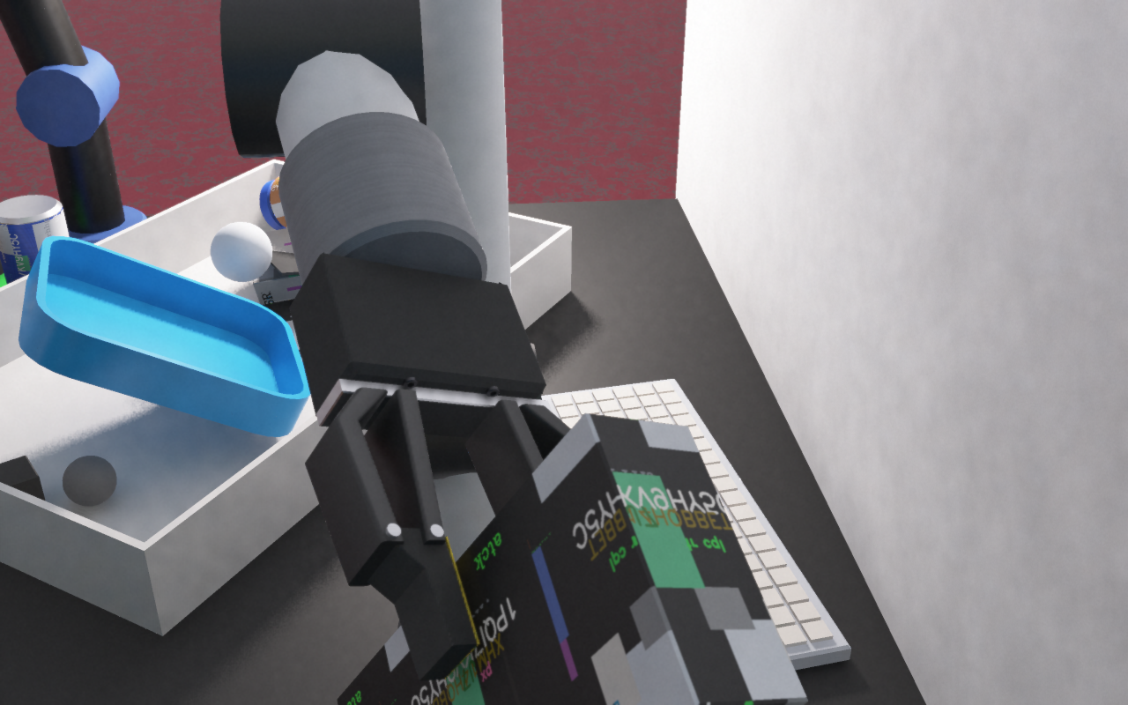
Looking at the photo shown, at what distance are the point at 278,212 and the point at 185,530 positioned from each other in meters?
0.519

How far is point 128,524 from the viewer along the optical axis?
35.73 inches

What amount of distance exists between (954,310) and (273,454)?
489 mm

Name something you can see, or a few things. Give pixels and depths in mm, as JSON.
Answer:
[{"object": "tray", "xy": [163, 329], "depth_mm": 1028}]

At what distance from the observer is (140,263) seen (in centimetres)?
104.3

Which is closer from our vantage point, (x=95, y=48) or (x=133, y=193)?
(x=133, y=193)

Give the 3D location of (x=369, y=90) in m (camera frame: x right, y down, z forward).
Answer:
(-0.079, -0.107, 0.480)

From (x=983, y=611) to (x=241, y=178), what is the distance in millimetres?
970

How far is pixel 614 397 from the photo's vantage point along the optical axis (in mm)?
1053

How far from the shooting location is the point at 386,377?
39.8 cm

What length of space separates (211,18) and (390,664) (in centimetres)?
500.4

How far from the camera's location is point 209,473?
966 millimetres

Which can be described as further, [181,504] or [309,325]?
[181,504]

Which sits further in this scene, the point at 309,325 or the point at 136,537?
the point at 136,537

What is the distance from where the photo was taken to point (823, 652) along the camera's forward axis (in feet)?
2.564

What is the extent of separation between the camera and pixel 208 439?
1010mm

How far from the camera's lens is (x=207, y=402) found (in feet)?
3.010

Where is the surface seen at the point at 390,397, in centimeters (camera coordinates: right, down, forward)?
(-5.9, 1.5, 39.7)
